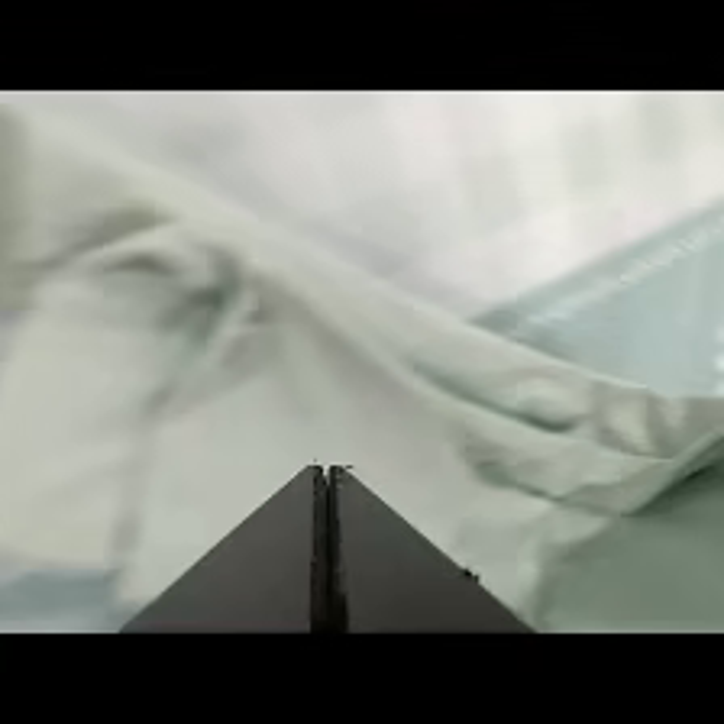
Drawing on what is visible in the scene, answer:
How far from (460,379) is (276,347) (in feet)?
0.382

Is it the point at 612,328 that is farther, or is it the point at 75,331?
the point at 612,328

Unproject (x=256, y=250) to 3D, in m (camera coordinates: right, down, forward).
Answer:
(-0.038, -0.058, 0.362)

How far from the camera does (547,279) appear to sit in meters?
0.462

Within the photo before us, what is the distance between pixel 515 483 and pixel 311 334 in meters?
0.182

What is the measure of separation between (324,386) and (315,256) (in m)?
0.064

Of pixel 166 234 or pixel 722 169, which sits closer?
pixel 166 234

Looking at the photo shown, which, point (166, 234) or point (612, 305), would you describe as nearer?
point (166, 234)

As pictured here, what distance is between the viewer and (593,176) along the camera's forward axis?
1.551 feet

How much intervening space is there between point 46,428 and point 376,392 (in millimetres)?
164

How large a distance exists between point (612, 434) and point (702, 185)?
0.600 ft

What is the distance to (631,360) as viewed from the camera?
0.507 metres

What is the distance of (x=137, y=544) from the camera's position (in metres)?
0.350

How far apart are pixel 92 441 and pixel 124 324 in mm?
52

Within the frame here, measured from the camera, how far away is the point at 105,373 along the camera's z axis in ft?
1.091

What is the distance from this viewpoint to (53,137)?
0.307 meters

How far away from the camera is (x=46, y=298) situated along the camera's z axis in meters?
0.316

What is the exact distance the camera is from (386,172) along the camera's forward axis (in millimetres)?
394

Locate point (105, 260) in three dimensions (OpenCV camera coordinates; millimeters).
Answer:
(-97, -48, 326)

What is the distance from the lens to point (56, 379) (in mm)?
322

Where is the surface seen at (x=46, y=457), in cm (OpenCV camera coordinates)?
(-12.2, 3.5, 32.5)
